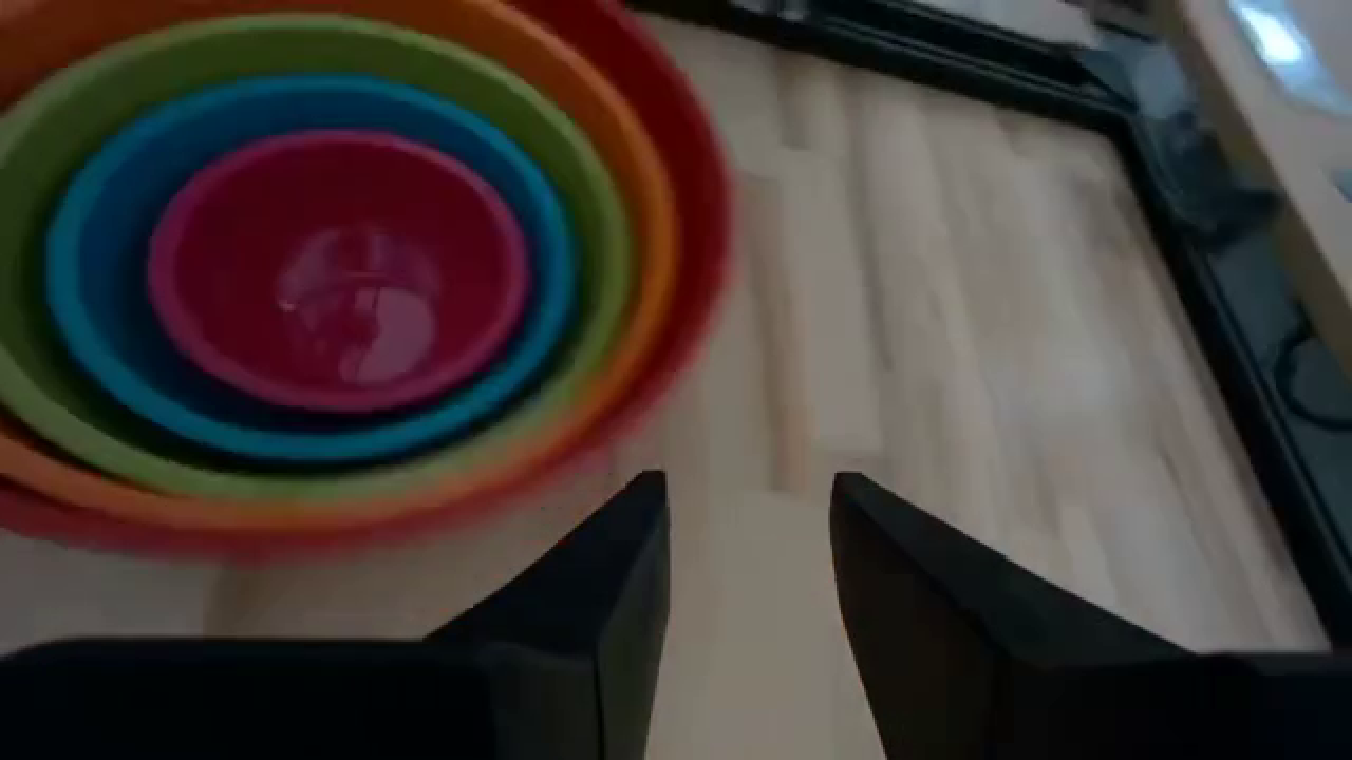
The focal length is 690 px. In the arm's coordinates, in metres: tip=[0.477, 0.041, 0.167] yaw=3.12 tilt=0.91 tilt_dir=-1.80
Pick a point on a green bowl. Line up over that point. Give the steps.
Green bowl: at (195, 55)
Going straight down, the gripper lands at: (586, 657)
Offset right in the image: about -0.160 m
Offset up in the image: about 0.175 m
Image right, in the arm's axes = (cos(yaw), sin(yaw)) = (cos(3.12), sin(3.12)) = (-1.000, 0.022)
Image up, in the arm's axes = (-sin(yaw), cos(yaw)) = (-0.022, -1.000)
Move = offset right * image right + offset up * image up = -0.160 * (-1.000, 0.022) + 0.175 * (-0.022, -1.000) = (0.156, -0.179) m
Target = tip + move = (0.477, 0.041) + (0.156, -0.179) = (0.633, -0.138) m
Distance to move = sqrt(0.156^2 + (-0.179)^2) = 0.237 m
Lined up to begin with (within 0.02 m)? 0.237 >= 0.02, so no
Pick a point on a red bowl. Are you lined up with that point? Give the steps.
Red bowl: at (341, 288)
Going straight down, the gripper lands at: (586, 657)
Offset right in the image: about -0.107 m
Offset up in the image: about 0.120 m
Image right, in the arm's axes = (cos(yaw), sin(yaw)) = (cos(3.12), sin(3.12)) = (-1.000, 0.022)
Image up, in the arm's axes = (-sin(yaw), cos(yaw)) = (-0.022, -1.000)
Move = offset right * image right + offset up * image up = -0.107 * (-1.000, 0.022) + 0.120 * (-0.022, -1.000) = (0.104, -0.122) m
Target = tip + move = (0.477, 0.041) + (0.104, -0.122) = (0.581, -0.081) m
Distance to move = sqrt(0.104^2 + (-0.122)^2) = 0.160 m
Lined up (within 0.02 m)? 0.160 >= 0.02, so no
